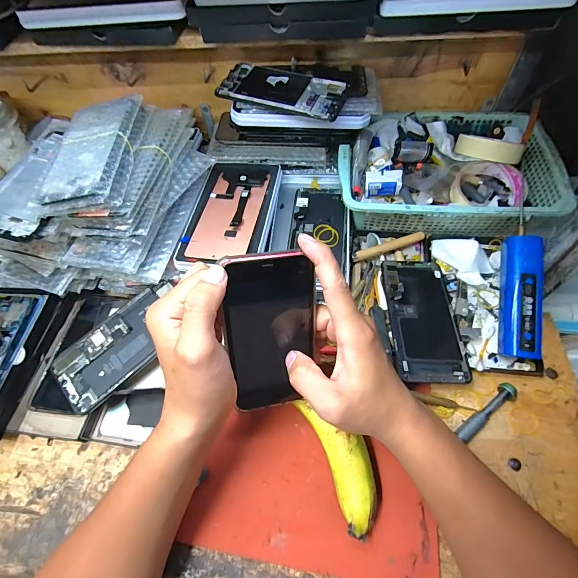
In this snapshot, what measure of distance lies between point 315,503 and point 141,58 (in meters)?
0.576

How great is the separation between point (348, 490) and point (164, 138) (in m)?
0.408

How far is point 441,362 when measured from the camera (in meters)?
0.348

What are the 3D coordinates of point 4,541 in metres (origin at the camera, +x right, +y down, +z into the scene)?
(-0.263, 0.233, 0.310)

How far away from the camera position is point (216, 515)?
311 mm

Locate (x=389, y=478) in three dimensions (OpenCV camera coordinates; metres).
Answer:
(0.095, 0.179, 0.317)

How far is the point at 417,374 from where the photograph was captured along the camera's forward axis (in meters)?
0.338

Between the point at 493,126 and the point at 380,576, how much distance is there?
55.4 cm

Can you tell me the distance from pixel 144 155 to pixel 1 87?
332 mm

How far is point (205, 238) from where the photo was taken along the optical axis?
0.399m

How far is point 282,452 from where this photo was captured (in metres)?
0.334

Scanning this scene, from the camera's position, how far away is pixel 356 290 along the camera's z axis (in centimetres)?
40.1

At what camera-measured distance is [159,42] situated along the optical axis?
0.369 metres

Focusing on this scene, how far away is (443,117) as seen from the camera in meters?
0.478

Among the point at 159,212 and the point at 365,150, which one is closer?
the point at 159,212

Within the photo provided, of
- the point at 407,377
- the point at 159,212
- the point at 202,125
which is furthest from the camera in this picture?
the point at 202,125

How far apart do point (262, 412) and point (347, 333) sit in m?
0.159

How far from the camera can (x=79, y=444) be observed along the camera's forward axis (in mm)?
354

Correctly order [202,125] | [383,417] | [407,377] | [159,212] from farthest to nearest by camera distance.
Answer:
1. [202,125]
2. [159,212]
3. [407,377]
4. [383,417]

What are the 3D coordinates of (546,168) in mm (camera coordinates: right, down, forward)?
(325, -152, 423)

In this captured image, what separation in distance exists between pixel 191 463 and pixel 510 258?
37.3 cm

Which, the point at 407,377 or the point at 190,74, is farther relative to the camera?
the point at 190,74
